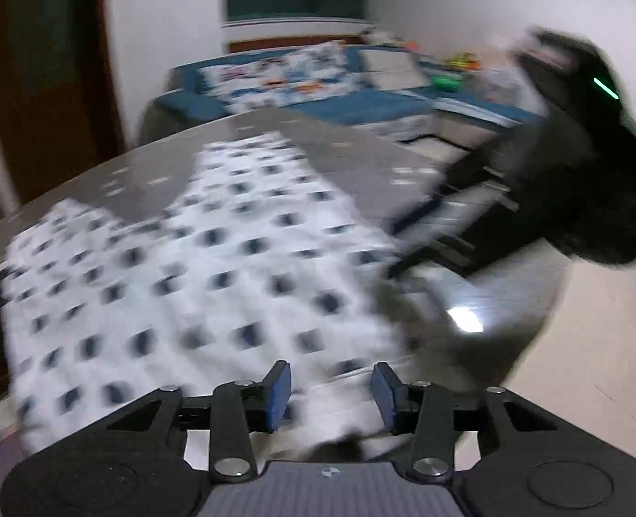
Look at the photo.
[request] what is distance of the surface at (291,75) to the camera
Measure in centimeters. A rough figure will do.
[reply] 214 centimeters.
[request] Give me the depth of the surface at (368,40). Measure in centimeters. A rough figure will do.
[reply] 270 centimeters.
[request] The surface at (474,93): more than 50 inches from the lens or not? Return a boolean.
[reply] True
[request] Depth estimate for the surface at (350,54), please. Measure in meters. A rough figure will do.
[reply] 2.44 meters.
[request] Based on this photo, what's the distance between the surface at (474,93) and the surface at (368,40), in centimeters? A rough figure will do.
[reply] 109 centimeters.
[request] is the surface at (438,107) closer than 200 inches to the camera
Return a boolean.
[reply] True
